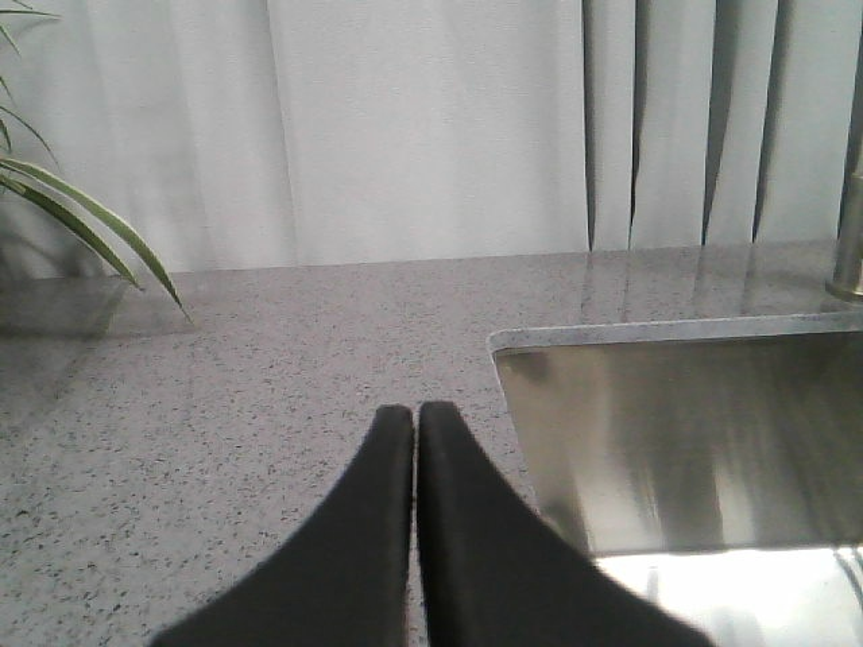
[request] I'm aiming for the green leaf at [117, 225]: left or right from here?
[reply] Left
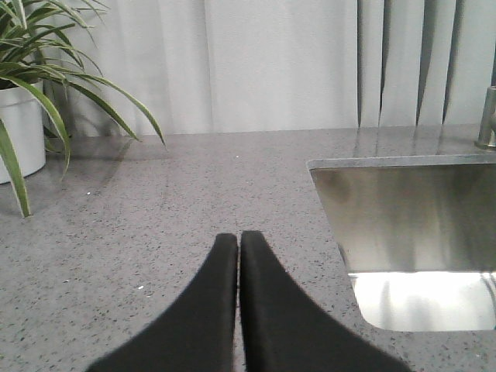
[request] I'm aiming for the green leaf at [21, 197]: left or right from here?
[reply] Left
